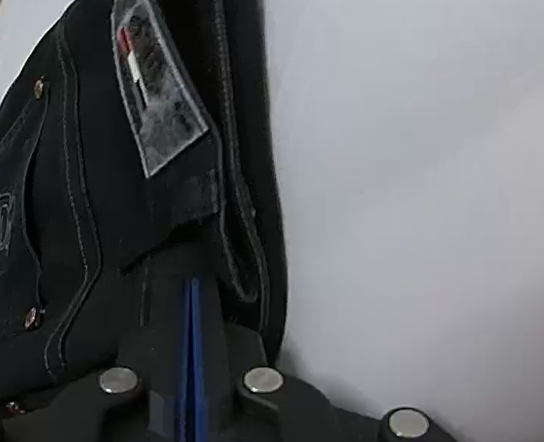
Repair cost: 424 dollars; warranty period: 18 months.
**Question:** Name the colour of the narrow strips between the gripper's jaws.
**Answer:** Blue.

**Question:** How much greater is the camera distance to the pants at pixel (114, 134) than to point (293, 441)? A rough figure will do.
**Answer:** About 10 centimetres.

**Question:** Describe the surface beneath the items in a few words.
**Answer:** A plain, smooth white surface.

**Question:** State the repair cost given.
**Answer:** 424 dollars.

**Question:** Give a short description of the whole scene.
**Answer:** A dark garment with visible stitching and metal rivets lies on the left side of a plain white surface. A dark gripper with round silver fasteners reaches in from the bottom edge, its tip close to the fabric. The right side of the view is mostly empty.

